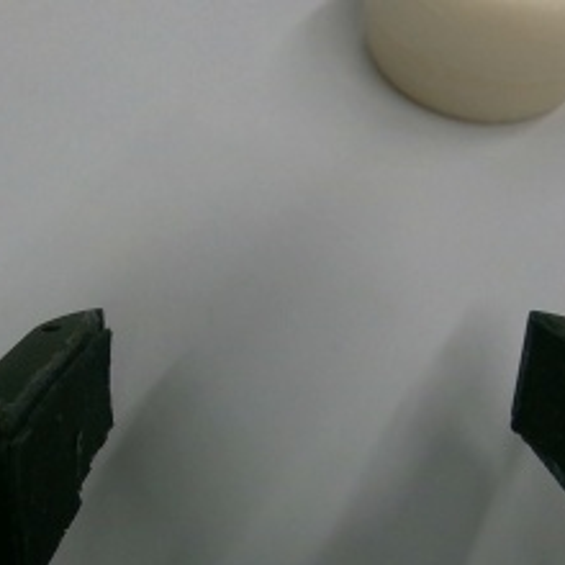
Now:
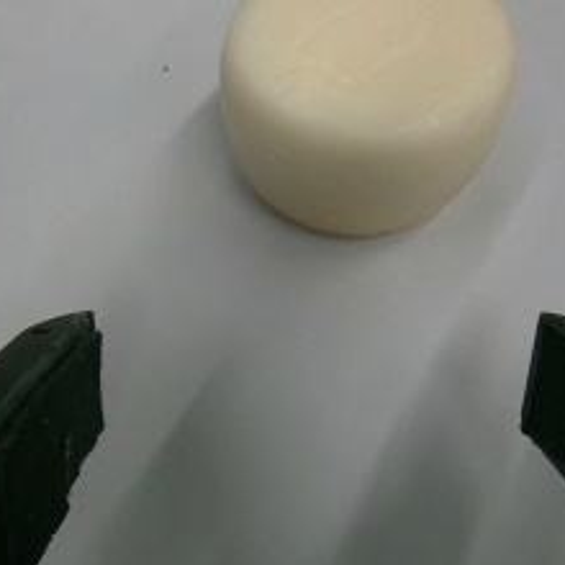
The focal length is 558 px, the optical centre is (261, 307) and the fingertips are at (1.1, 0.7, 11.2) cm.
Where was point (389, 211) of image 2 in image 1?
[511, 90]
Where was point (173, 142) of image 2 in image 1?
[308, 20]
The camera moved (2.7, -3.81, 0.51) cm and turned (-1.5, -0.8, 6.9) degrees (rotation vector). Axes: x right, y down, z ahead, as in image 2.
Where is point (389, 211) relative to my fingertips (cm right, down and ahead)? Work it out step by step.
Same point in image 1: (511, 90)
Lens distortion: small
Corrected for the turn = (511, 90) rotated by (1.5, 0.8, -6.9) degrees = (494, 42)
Shift in y = 42 - 211 = -169 px
Pixels from centre = 42 - 307 = -265 px
Depth = (focal length * move down - pixels from centre * move ahead) / shift = (558 * (-3.81) - (-265) * 0.51) / (-169) = (-2125.98 - (-135.15)) / (-169) = -1990.83 / (-169) = 11.8 cm
Right of the camera = (x - centre x) * depth / focal length = (389 - 261) * 11.8 / 558 = 2.7 cm
Down from the camera = (y - centre y) * depth / focal length = (211 - 307) * 11.8 / 558 = -2.0 cm
Offset = (right, down, depth) - fingertips = (2.7, -2.0, 11.8) - (1.1, 0.7, 11.2) = (1.6, -2.7, 0.6) cm
Between the fingers? no
